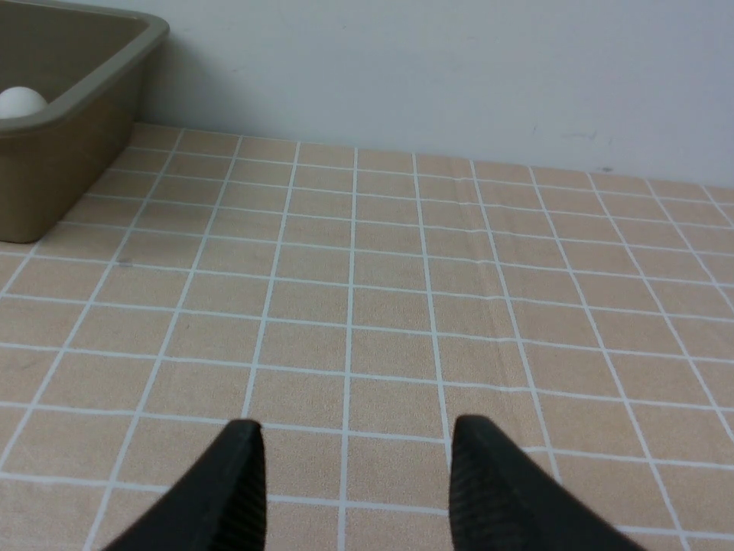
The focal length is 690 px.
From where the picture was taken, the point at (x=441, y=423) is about 13.1 inches away.
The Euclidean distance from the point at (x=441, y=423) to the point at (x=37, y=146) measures 10.1 inches.
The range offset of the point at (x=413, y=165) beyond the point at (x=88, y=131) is 5.5 inches.
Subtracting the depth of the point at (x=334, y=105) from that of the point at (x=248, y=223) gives -4.1 inches.
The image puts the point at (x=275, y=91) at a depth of 22.1 inches.
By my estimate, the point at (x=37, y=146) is 14.5 inches from the camera.
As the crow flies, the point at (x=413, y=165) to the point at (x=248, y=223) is 6.5 inches.
